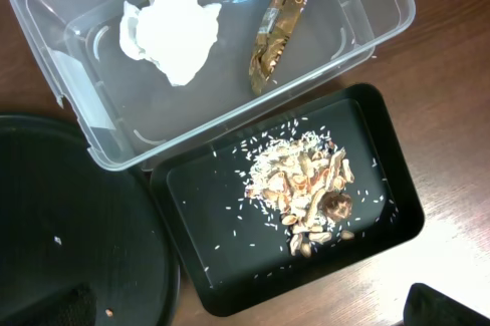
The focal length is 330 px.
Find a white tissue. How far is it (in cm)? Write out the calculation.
Location: (167, 30)
Endpoints: (119, 36), (211, 45)
Size in the image = √((211 − 119)² + (45 − 36)²) = 92 px
Real size ≈ 9.4 cm
Distance = focal length × real size / size in the image = 330 × 9.4 / 92 = 33.7 cm
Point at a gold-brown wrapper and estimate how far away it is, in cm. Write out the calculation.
Location: (281, 18)
Endpoints: (257, 35), (283, 48)
Size in the image = √((283 − 257)² + (48 − 35)²) = 29 px
Real size ≈ 3.3 cm
Distance = focal length × real size / size in the image = 330 × 3.3 / 29 = 37.6 cm
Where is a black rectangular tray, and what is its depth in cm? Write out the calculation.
Location: (243, 267)
Endpoints: (176, 246), (401, 153)
Size in the image = √((401 − 176)² + (246 − 153)²) = 243 px
Real size ≈ 27.7 cm
Distance = focal length × real size / size in the image = 330 × 27.7 / 243 = 37.6 cm
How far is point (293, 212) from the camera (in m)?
0.392
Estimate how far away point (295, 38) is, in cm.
38.6
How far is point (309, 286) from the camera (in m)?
0.406
